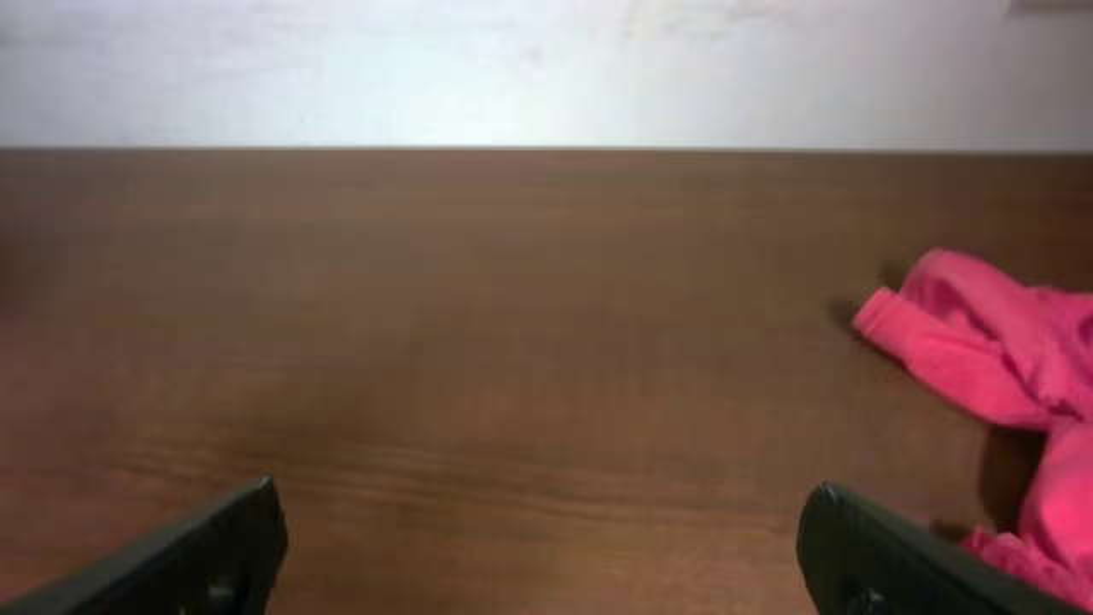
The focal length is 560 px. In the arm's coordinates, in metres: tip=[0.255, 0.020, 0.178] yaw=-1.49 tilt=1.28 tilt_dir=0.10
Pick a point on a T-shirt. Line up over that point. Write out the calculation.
T-shirt: pixel (1001, 349)
Where the gripper would land: below the picture
Gap right in the picture ~ 0.277 m
Gap up in the picture ~ 0.193 m
Picture right, in the arm's axes = (cos(yaw), sin(yaw)) = (cos(-1.49), sin(-1.49)) = (0.081, -0.997)
Picture up, in the arm's axes = (-sin(yaw), cos(yaw)) = (0.997, 0.081)
Move = gap right * picture right + gap up * picture up = 0.277 * (0.081, -0.997) + 0.193 * (0.997, 0.081) = (0.215, -0.261) m
New position = tip + move = (0.255, 0.020) + (0.215, -0.261) = (0.470, -0.241) m
Length of the move = sqrt(0.215**2 + (-0.261)**2) = 0.338 m
Lined up before moving (within 0.02 m)? 0.338 >= 0.02, so no
